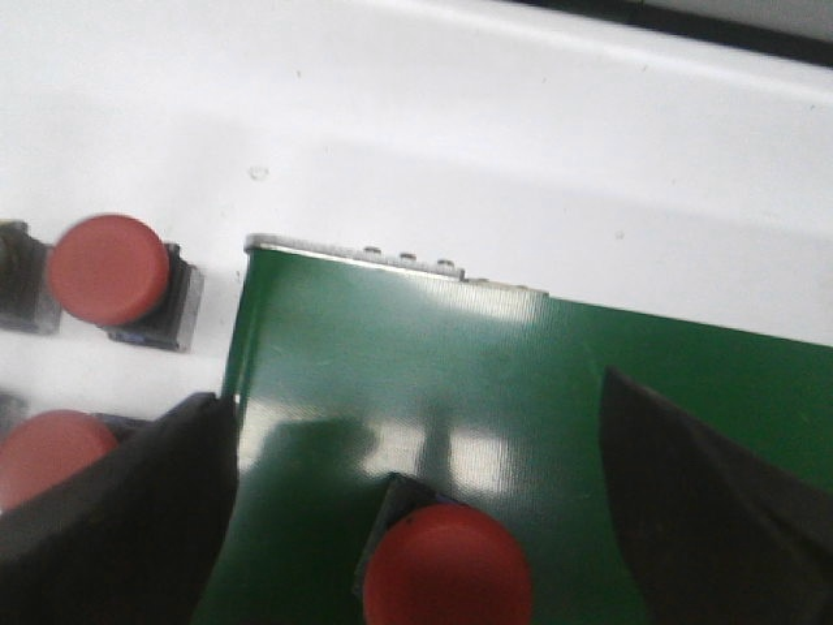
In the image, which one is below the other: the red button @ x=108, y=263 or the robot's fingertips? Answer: the robot's fingertips
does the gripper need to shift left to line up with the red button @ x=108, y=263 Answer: yes
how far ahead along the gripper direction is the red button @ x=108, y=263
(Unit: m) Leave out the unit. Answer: 0.113
